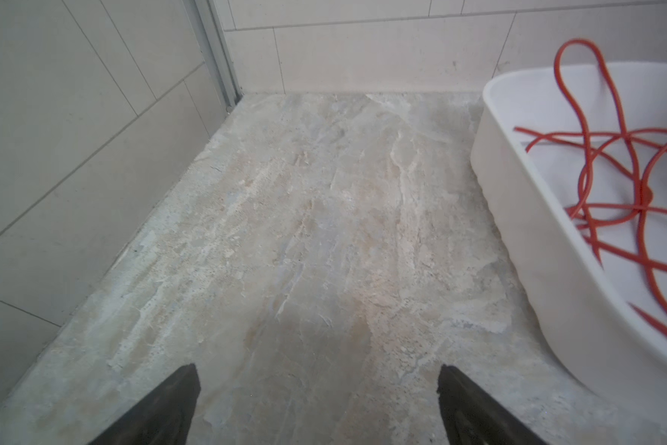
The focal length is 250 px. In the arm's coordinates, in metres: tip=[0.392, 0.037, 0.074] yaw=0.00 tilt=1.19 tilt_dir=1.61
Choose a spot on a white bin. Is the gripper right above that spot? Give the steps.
White bin: pixel (514, 211)
Going straight down, the gripper lands at: (327, 412)
Offset right in the picture ≈ 0.130 m
Offset up in the picture ≈ 0.093 m
Picture right, in the arm's axes = (cos(yaw), sin(yaw)) = (cos(0.00), sin(0.00)) = (1.000, 0.000)
Picture up, in the arm's axes = (-sin(yaw), cos(yaw)) = (0.000, 1.000)
Move = offset right × picture right + offset up × picture up = 0.130 × (1.000, 0.000) + 0.093 × (0.000, 1.000) = (0.130, 0.093) m
Goal = tip + move = (0.392, 0.037) + (0.130, 0.093) = (0.522, 0.130) m
Distance to move = √(0.130² + 0.093²) = 0.160 m
Lined up (within 0.02 m)? 0.160 ≥ 0.02, so no
